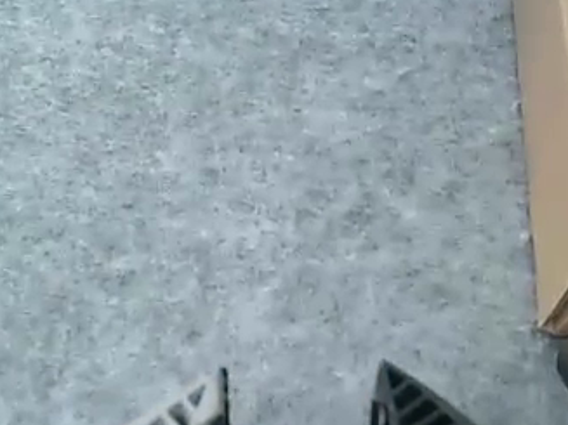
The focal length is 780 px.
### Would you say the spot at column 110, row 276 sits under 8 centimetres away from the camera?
nope

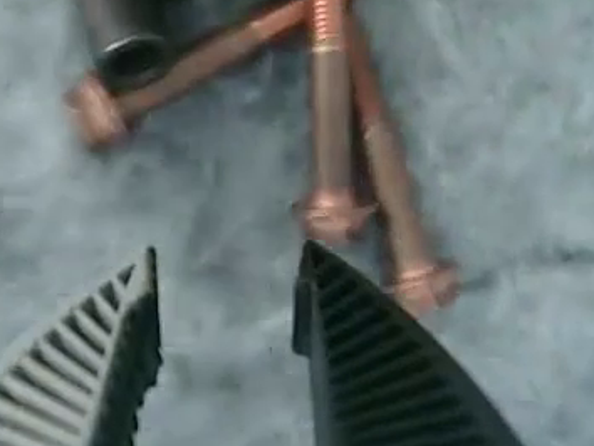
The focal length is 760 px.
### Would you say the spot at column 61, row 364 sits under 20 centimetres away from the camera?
yep

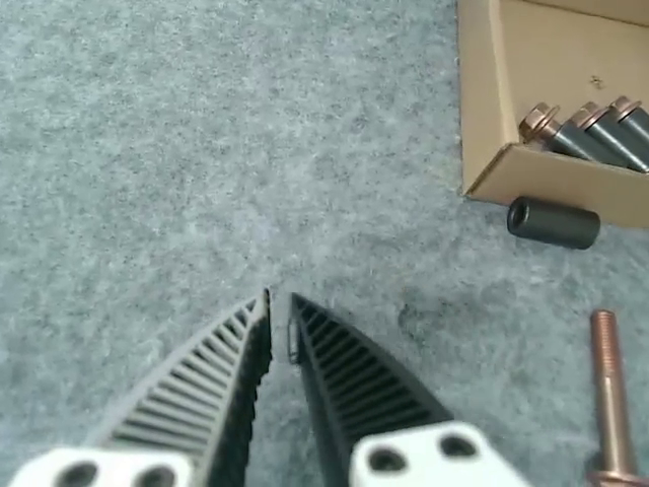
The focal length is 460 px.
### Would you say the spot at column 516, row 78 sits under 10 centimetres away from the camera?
nope

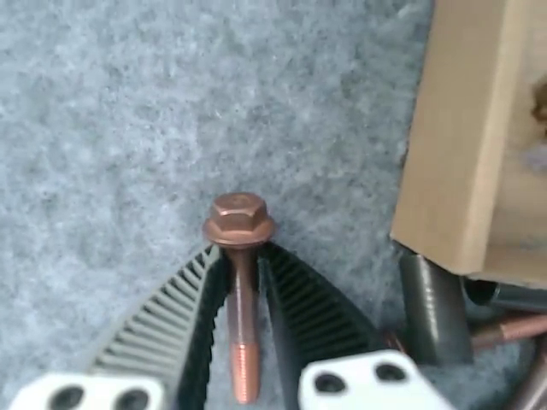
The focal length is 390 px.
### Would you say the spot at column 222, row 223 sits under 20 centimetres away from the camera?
yep

